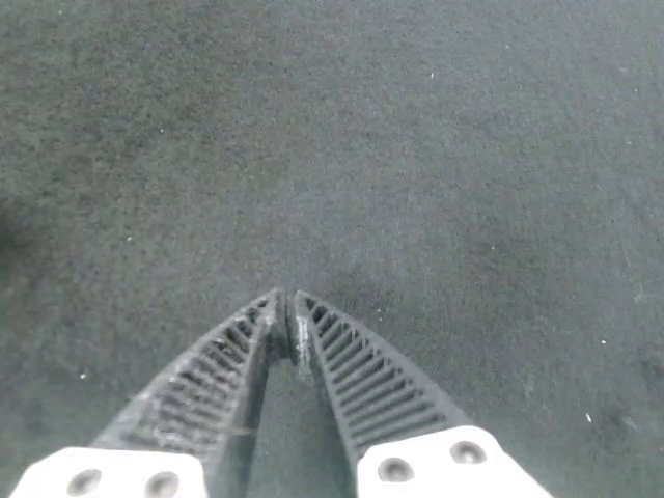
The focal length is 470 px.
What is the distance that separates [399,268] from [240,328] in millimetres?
85

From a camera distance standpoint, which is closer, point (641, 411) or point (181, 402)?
point (181, 402)

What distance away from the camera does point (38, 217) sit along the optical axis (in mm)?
165

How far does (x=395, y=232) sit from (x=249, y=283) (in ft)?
0.206

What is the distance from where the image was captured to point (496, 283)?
0.637ft

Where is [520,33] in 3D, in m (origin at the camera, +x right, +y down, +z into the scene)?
(0.093, -0.112, 0.245)

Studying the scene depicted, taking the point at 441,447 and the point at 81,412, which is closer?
the point at 441,447

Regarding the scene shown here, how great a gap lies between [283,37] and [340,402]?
174 mm

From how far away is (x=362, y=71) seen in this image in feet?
0.707

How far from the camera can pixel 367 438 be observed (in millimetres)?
88

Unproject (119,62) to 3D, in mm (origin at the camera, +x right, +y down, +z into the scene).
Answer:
(-91, -76, 191)

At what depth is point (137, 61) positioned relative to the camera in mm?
193

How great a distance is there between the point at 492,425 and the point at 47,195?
18.2cm

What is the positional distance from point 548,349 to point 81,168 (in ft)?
0.634

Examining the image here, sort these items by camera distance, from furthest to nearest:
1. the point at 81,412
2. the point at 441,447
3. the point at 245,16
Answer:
the point at 245,16 → the point at 81,412 → the point at 441,447

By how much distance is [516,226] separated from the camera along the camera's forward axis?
20.5 centimetres

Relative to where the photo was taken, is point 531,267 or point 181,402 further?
point 531,267

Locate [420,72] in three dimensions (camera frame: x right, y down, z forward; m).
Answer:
(0.037, -0.084, 0.223)

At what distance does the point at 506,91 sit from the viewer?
23.0cm

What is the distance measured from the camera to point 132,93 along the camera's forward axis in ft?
0.615

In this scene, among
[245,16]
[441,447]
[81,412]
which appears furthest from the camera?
[245,16]

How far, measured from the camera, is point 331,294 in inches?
7.01

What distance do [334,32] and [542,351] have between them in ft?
0.551
